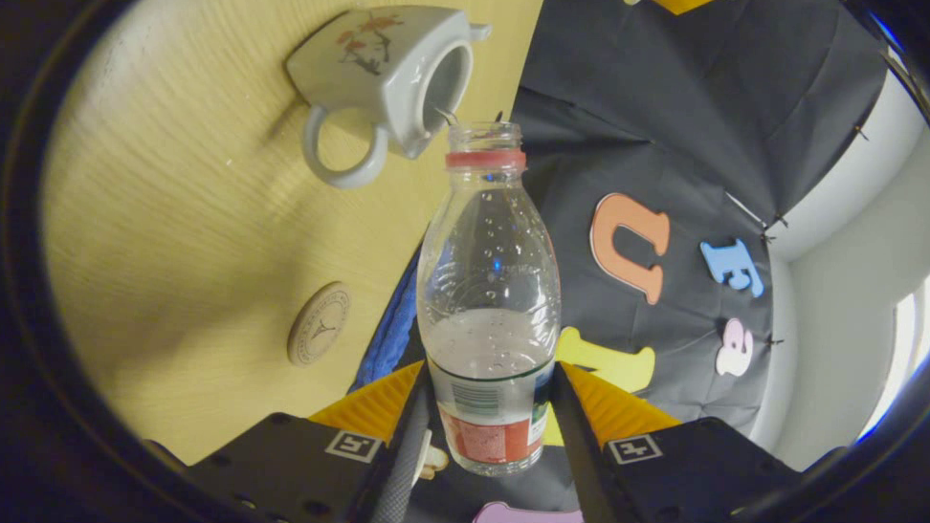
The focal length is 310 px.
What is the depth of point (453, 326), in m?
0.103
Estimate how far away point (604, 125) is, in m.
1.101
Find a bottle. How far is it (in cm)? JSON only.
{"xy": [488, 268], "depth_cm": 10.2}
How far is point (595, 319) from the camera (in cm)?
71.2
